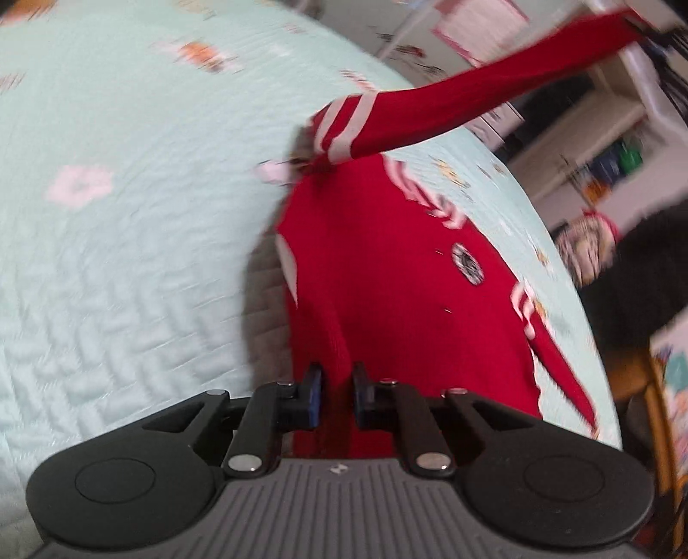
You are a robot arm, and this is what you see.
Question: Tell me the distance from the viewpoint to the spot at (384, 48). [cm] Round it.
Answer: 171 centimetres

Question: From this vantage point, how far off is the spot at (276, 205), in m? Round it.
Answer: 0.28 metres

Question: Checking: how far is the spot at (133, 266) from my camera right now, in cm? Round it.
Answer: 18 centimetres

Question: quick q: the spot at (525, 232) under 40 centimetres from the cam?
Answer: nope

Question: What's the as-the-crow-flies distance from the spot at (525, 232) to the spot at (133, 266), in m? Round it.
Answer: 0.99 metres

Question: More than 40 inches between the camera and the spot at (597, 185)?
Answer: yep

